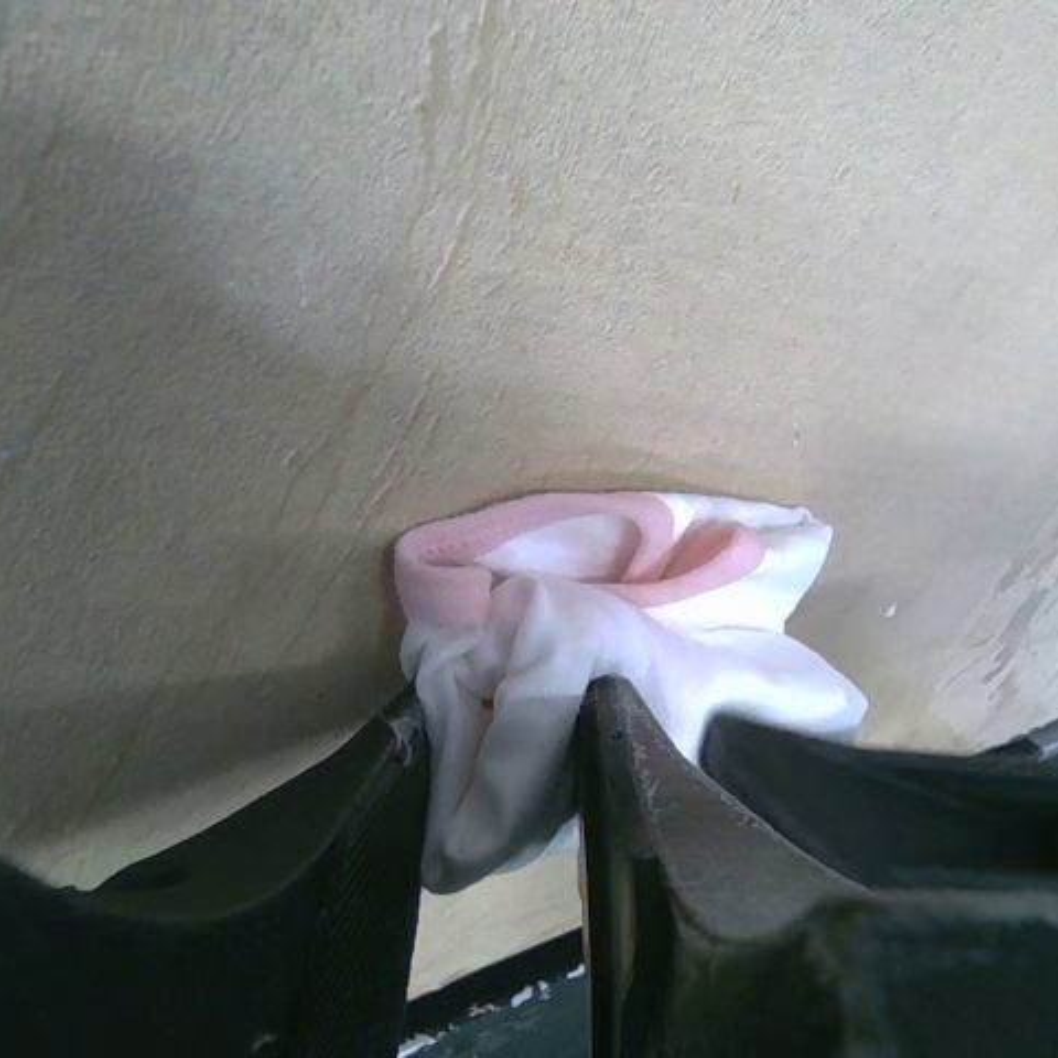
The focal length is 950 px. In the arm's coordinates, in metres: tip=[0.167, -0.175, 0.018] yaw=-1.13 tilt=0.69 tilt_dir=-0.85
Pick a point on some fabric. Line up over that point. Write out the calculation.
Fabric: at (642, 585)
Going straight down, the gripper lands at: (526, 698)
Error right in the picture ≈ 0.025 m
Error up in the picture ≈ 0.008 m
Picture right, in the arm's axes = (cos(yaw), sin(yaw)) = (cos(-1.13), sin(-1.13)) = (0.427, -0.904)
Picture up, in the arm's axes = (-sin(yaw), cos(yaw)) = (0.904, 0.427)
Move = error right × picture right + error up × picture up = 0.025 × (0.427, -0.904) + 0.008 × (0.904, 0.427) = (0.018, -0.019) m
Goal = tip + move = (0.167, -0.175) + (0.018, -0.019) = (0.185, -0.194) m
Distance to move = √(0.018² + (-0.019)²) = 0.026 m
Lined up to begin with (within 0.02 m)? 0.026 ≥ 0.02, so no
